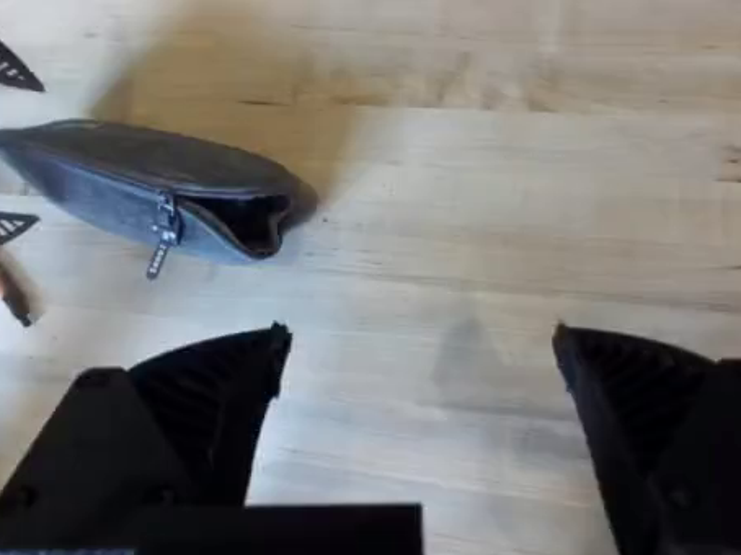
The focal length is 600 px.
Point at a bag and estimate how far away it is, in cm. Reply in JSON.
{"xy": [181, 193], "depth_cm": 40.7}
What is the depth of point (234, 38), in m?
0.499
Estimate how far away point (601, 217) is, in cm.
43.4
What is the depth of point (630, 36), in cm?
43.8
